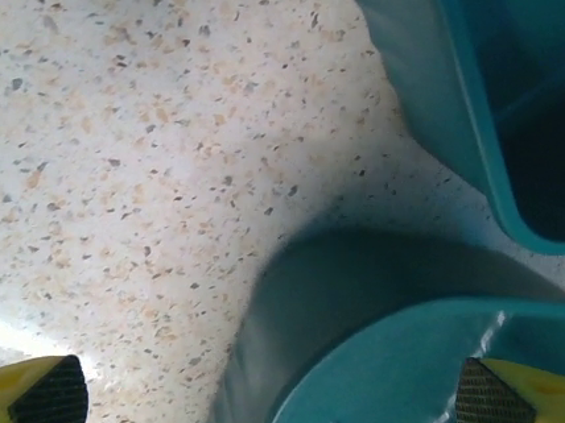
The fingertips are 93 mm off the counter.
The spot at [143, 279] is 0 mm above the counter.
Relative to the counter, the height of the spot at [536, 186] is 34 mm.
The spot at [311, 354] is 59 mm above the counter.
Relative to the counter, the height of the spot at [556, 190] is 40 mm.
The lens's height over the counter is 153 mm.
